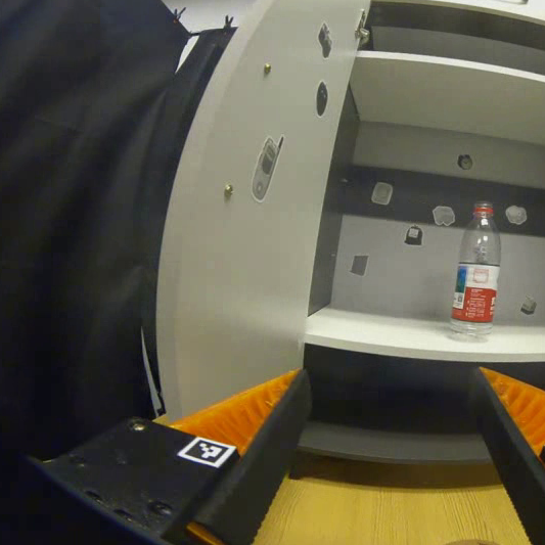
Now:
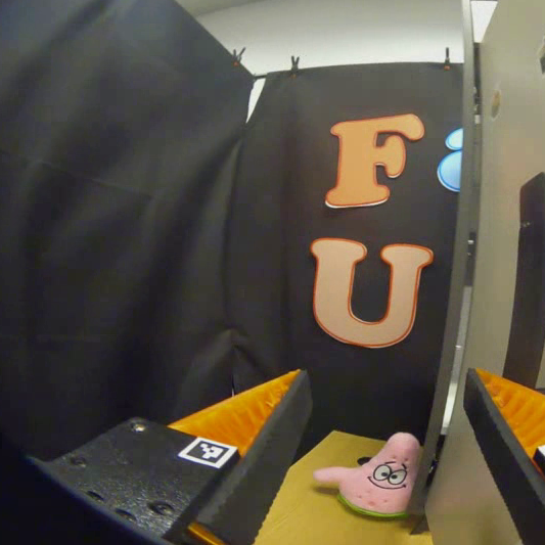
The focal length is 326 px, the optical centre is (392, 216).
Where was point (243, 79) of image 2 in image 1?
[180, 35]
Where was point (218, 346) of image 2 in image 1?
[128, 281]
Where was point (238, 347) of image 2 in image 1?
[147, 282]
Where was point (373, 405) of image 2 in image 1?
hidden
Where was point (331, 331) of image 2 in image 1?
hidden
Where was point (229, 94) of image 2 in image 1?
[164, 48]
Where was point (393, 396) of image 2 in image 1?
hidden
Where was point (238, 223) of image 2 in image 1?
[155, 165]
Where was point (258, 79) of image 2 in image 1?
[192, 36]
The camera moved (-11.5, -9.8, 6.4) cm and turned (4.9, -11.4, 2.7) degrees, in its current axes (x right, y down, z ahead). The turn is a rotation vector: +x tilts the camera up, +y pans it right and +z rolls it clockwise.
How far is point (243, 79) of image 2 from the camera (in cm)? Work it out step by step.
Same point in image 1: (180, 35)
Lens distortion: too large to triangulate
Estimated depth ≈ 99.5 cm
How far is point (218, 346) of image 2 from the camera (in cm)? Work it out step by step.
Same point in image 1: (128, 281)
Lens distortion: too large to triangulate
Estimated depth ≈ 75.4 cm
